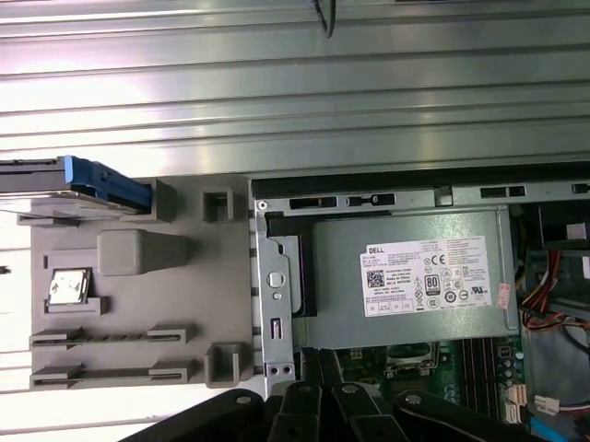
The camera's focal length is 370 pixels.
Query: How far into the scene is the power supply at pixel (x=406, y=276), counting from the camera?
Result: About 217 millimetres.
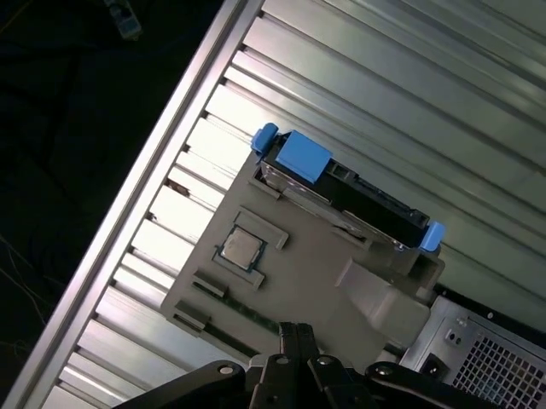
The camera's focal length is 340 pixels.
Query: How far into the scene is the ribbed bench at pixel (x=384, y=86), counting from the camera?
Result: About 346 millimetres.
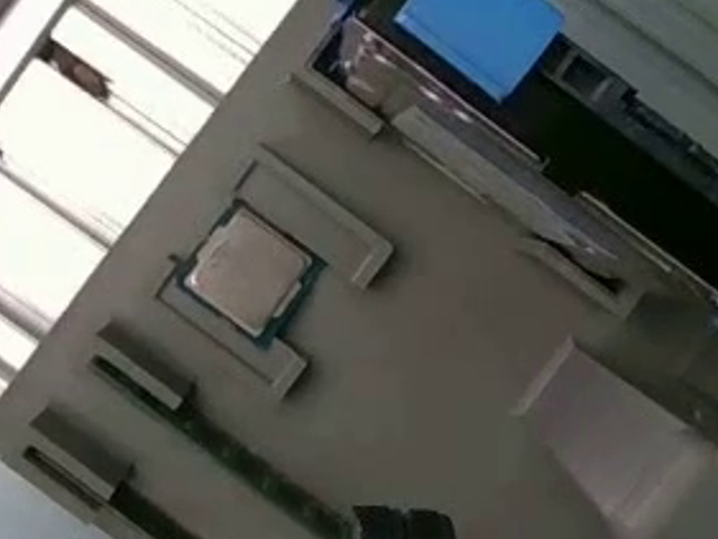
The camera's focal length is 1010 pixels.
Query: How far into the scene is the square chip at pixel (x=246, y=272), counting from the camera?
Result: About 332 millimetres.
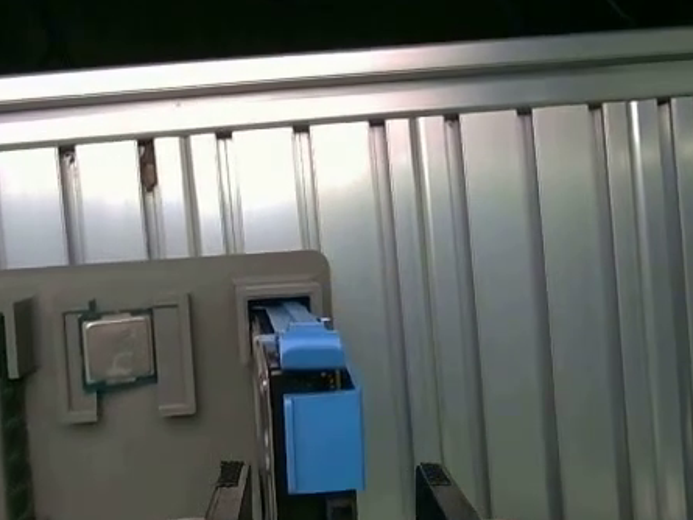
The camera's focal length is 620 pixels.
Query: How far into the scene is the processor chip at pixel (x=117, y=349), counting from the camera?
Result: About 289 millimetres.
